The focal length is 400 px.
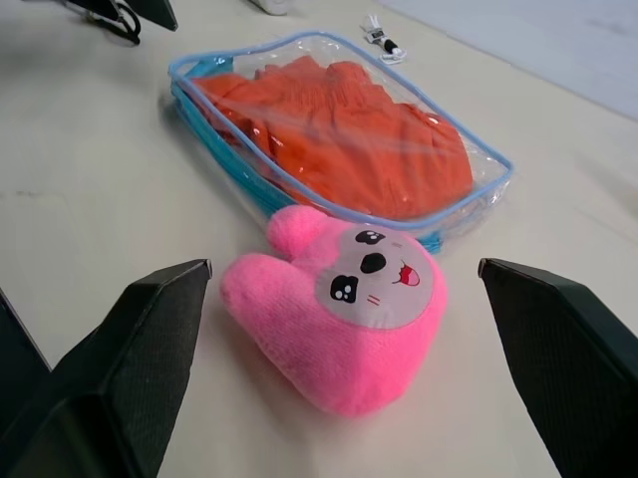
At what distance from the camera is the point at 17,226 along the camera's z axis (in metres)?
0.217

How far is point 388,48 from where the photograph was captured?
57.4 cm

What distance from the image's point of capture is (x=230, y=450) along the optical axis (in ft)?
0.509

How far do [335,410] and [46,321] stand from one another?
0.138m

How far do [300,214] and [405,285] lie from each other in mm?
69

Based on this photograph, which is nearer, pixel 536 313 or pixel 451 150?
pixel 536 313

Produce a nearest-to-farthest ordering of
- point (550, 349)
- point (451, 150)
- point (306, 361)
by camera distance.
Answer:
point (550, 349), point (306, 361), point (451, 150)

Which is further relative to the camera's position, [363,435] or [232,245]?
[232,245]

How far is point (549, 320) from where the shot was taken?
0.073 metres

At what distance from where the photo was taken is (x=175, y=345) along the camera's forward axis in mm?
79

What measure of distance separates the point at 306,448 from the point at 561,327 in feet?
0.412

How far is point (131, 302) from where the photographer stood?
70mm

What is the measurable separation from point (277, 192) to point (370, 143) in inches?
4.04

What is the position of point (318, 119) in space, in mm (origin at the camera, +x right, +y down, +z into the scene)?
(4, -96, 322)

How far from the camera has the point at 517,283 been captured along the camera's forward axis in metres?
0.086

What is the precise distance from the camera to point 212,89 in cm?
32.1

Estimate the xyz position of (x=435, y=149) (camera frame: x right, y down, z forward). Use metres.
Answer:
(0.101, -0.073, 0.330)

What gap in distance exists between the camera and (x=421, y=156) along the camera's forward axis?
0.318m

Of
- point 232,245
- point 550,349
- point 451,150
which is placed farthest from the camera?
point 451,150

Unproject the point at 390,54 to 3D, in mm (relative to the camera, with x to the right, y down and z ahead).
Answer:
(110, -265, 568)

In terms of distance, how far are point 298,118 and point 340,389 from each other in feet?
0.752

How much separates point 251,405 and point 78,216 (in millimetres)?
154

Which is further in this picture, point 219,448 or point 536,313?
point 219,448
